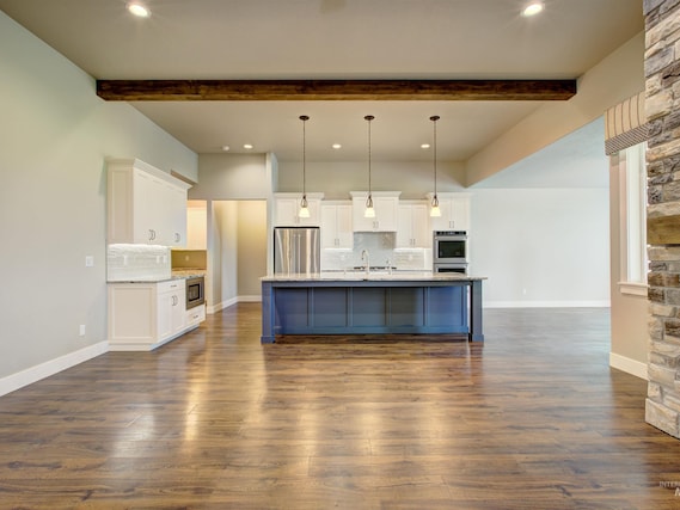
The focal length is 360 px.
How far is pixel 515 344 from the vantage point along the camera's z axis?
4.67 metres

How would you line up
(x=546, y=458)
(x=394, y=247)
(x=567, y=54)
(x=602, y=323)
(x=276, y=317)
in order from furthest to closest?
(x=394, y=247), (x=602, y=323), (x=276, y=317), (x=567, y=54), (x=546, y=458)

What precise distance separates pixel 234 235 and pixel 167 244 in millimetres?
3635

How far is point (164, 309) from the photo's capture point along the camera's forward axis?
4622mm

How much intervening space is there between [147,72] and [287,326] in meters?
3.55

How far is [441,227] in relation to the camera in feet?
24.2

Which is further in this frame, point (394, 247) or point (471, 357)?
point (394, 247)

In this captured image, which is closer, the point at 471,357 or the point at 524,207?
the point at 471,357

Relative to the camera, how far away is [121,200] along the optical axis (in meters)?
4.34

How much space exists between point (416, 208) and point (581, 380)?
4.73 meters

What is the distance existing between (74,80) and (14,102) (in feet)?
2.91

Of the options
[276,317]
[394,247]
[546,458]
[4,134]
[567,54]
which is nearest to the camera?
[546,458]

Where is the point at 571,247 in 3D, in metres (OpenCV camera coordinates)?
(5.17, -0.16, 8.13)

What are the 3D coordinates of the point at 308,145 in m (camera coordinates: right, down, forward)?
(-0.57, -2.01, 6.60)

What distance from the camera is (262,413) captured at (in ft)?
8.51

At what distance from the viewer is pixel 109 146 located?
437cm

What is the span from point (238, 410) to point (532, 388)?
2.44 meters

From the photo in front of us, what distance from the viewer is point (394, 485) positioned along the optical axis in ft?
5.93

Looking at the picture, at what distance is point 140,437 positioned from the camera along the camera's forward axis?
88.6 inches

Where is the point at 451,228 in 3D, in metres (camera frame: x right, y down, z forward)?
(2.26, -0.54, 7.39)

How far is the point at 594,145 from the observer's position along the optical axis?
4.92 m

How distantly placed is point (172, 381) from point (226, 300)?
16.4 feet

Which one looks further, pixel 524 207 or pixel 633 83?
pixel 524 207
